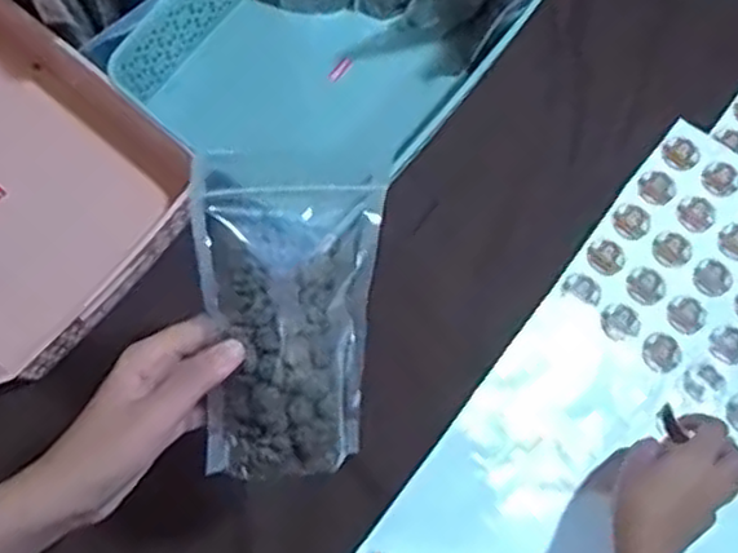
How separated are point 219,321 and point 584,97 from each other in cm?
45.4

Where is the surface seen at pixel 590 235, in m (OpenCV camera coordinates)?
(0.180, -0.033, 0.709)

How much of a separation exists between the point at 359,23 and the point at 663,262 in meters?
0.328

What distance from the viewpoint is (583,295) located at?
2.280ft

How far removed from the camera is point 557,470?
2.166ft

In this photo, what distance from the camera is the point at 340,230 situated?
1.398 ft

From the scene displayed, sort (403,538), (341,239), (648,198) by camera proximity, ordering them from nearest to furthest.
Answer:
(341,239) → (403,538) → (648,198)

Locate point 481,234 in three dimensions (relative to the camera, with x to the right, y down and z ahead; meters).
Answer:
(0.093, -0.035, 0.718)

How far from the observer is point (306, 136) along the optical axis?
723mm

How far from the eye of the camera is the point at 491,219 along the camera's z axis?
0.721m

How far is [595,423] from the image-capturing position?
0.668m

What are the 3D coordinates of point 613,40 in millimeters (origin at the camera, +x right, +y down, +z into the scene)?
(215, -208, 765)

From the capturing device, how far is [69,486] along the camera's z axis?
40.4 centimetres

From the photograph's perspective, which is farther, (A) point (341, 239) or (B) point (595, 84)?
(B) point (595, 84)

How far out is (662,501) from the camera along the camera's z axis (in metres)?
0.583

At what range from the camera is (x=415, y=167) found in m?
0.737

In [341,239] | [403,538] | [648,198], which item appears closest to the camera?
[341,239]

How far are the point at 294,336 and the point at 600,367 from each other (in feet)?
1.119

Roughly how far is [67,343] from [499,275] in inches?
13.60

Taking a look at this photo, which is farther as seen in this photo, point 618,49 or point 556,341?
point 618,49

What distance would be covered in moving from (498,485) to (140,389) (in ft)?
1.091

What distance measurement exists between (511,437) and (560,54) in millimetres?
336

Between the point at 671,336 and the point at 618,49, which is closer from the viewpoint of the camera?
the point at 671,336
